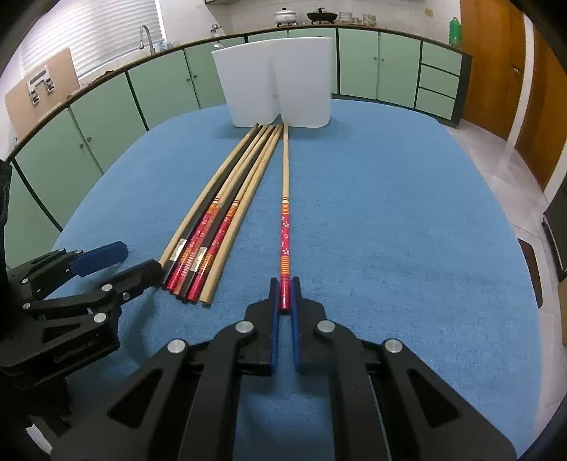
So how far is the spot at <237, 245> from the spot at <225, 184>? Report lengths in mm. That's roughly 75 millimetres.
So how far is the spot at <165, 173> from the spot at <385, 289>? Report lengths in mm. That's roughly 268 millimetres.
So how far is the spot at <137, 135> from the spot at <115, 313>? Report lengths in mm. That's roughly 1439 millimetres.
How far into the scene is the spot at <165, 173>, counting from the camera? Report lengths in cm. That's 24.0 centimetres.
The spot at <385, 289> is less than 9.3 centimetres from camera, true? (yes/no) no
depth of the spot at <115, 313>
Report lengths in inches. 3.5 inches, roughly.
